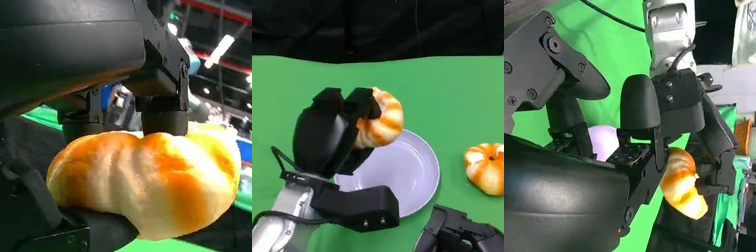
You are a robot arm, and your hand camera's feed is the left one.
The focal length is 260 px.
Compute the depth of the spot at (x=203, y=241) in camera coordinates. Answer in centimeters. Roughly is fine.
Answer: approx. 75 centimeters
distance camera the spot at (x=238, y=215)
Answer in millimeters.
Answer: approx. 740 millimeters
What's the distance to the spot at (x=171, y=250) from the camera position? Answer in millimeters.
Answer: approx. 427 millimeters
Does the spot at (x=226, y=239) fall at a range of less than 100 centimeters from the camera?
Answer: yep
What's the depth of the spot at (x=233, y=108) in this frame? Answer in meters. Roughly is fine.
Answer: approx. 5.21 meters
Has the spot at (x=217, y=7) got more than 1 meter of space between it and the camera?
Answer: yep
